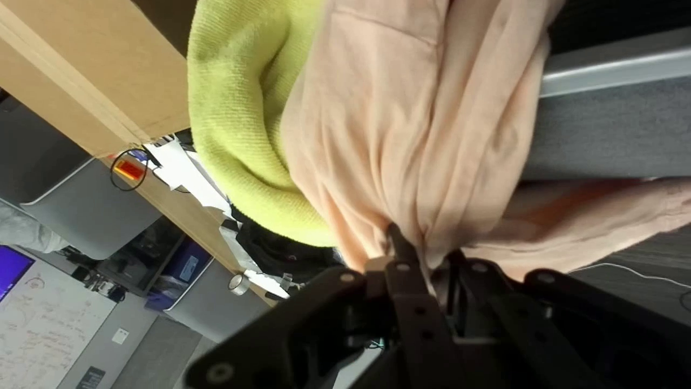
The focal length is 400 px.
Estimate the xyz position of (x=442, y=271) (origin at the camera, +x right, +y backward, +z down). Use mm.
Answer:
(36, -149, 28)

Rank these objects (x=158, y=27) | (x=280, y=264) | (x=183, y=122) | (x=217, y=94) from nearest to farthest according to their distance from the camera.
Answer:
1. (x=217, y=94)
2. (x=158, y=27)
3. (x=183, y=122)
4. (x=280, y=264)

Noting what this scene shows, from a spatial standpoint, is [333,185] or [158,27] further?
[158,27]

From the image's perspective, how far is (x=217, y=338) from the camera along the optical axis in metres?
1.896

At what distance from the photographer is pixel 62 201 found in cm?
134.2

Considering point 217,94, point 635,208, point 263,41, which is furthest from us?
point 263,41

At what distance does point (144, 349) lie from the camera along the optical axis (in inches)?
142.32

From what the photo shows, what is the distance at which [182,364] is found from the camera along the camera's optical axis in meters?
3.403

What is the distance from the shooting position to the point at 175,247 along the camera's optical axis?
11.197 ft

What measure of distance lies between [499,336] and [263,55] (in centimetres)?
18.8

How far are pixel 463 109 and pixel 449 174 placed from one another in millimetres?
22

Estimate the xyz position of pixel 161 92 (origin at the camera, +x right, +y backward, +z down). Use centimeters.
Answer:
(-17.0, -36.4, -9.5)

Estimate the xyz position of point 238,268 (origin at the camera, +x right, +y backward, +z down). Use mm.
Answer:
(-491, -1790, 326)

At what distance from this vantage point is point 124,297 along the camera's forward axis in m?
3.450

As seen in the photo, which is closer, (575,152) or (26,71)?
(575,152)

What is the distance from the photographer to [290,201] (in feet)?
0.663

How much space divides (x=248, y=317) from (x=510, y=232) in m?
2.034

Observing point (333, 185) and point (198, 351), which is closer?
point (333, 185)

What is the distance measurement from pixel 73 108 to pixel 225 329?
1636 millimetres

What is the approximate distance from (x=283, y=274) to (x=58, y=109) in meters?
0.539

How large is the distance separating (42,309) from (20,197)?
2225 millimetres

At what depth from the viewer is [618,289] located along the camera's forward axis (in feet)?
6.589

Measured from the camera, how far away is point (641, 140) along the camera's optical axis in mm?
127
